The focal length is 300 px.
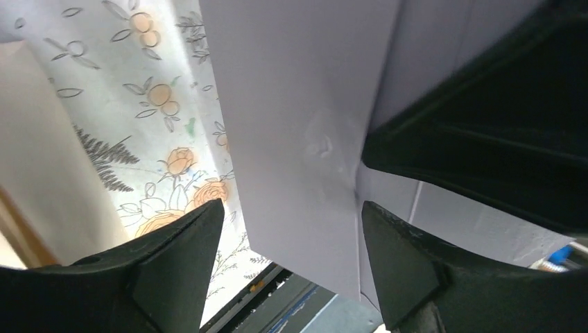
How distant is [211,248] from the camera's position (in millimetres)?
127

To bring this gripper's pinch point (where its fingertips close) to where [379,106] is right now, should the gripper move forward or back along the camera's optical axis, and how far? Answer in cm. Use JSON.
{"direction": "back", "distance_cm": 3.6}

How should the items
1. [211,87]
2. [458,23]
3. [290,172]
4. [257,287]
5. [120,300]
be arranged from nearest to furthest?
[120,300] < [458,23] < [290,172] < [211,87] < [257,287]

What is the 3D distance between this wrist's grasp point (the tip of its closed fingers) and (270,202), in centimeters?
3.5

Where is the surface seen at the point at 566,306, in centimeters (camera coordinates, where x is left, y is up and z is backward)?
(-3.7, -1.9, -4.0)

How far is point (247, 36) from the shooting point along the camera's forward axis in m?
0.127

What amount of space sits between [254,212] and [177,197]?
5.4 centimetres

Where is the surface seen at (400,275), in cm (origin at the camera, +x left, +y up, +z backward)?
(-3.3, -3.3, -9.3)

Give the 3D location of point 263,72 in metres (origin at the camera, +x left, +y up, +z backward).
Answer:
(0.014, 0.043, -0.132)

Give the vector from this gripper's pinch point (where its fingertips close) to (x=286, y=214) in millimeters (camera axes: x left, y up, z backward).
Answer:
(3, -8, -31)

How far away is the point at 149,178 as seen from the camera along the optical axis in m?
0.184

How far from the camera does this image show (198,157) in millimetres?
199

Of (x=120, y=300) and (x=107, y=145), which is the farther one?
(x=107, y=145)

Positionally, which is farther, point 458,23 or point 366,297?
point 366,297

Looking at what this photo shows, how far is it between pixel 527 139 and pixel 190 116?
6.54 inches

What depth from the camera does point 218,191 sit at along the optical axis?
0.221 metres

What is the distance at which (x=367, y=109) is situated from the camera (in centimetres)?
11.7

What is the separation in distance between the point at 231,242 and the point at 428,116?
197mm

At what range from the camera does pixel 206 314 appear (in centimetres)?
27.1

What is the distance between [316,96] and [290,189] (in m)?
0.060

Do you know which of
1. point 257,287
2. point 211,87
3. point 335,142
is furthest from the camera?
point 257,287

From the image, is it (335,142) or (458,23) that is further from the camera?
(335,142)

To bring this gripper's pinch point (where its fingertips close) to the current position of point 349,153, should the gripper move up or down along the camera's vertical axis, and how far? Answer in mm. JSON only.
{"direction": "up", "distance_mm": 26}

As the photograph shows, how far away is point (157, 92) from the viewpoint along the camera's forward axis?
166mm

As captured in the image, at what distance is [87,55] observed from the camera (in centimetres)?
13.9

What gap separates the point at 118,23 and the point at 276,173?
0.346ft
